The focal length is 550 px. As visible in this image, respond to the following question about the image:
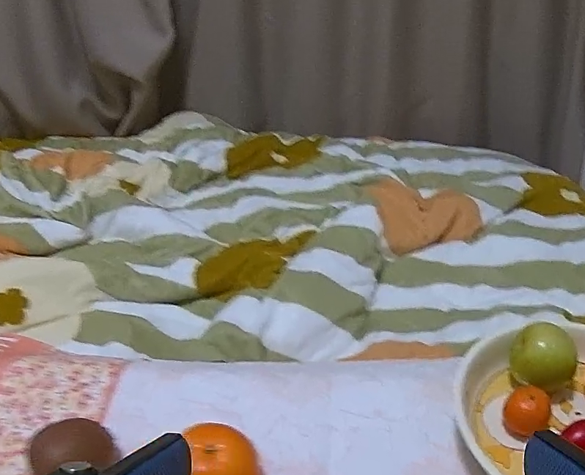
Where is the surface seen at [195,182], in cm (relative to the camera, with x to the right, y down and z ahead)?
(-20.5, -11.7, 114.7)

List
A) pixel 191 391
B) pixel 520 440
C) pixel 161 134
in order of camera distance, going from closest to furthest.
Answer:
pixel 520 440 → pixel 191 391 → pixel 161 134

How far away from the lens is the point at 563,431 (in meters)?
0.326

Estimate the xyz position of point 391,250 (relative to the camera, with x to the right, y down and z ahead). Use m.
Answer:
(0.166, 0.021, 0.911)

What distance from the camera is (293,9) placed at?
4.412ft

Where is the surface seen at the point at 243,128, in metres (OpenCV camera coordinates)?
(-0.139, -0.305, 1.516)

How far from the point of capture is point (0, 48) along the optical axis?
1260mm

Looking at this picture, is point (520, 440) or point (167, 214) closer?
point (520, 440)

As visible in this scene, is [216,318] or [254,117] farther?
[254,117]

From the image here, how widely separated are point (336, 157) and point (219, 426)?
3.140 ft

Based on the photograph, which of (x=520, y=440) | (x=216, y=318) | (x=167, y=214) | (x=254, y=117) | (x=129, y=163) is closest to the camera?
(x=520, y=440)

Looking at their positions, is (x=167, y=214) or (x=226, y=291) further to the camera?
(x=167, y=214)

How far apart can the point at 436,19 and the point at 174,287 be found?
3.224ft

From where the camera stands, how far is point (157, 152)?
1.242 meters

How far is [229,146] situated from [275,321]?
0.669 meters

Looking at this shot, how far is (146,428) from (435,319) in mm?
495

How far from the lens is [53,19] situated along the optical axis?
1.244 meters

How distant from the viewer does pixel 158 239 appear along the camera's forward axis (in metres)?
0.923

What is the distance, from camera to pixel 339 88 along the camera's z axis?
1.457 meters

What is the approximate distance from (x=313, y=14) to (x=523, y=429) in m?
1.237

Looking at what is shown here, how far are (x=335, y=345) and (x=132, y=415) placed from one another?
1.215 feet

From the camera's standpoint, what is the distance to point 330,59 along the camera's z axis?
1.417 m

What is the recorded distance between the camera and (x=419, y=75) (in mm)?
1415
